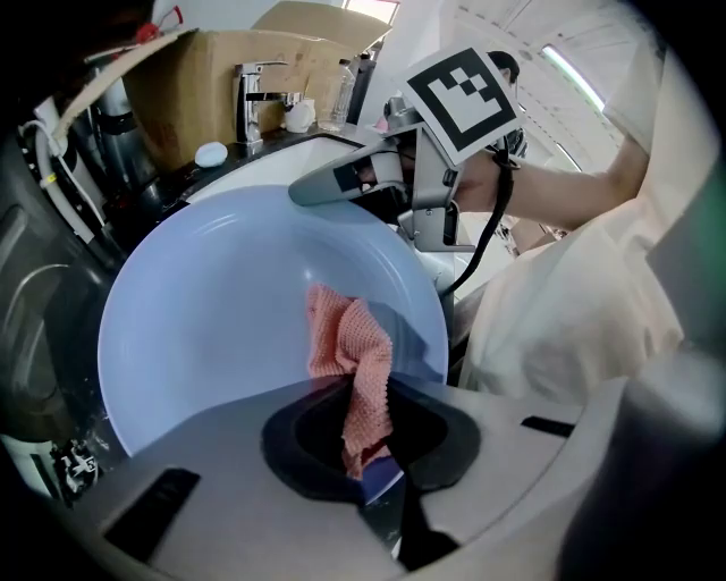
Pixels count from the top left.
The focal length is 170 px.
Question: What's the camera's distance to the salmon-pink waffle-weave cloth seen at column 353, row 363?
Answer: ~10.4 centimetres

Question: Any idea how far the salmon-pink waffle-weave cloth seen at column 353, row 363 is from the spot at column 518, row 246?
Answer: ~345.3 centimetres

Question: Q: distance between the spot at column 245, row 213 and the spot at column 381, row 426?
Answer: ~20.1 centimetres

